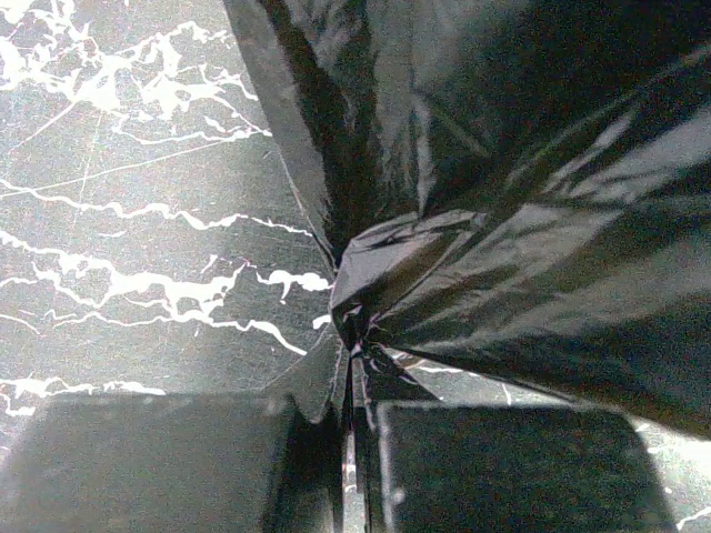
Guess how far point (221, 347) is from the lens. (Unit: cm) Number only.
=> 21.4
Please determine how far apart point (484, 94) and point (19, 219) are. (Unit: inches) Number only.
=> 9.7
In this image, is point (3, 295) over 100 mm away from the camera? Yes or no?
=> yes
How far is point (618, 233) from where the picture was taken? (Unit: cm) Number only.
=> 21.4
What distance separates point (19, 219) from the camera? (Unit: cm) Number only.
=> 22.0
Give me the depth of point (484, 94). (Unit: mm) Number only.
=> 217
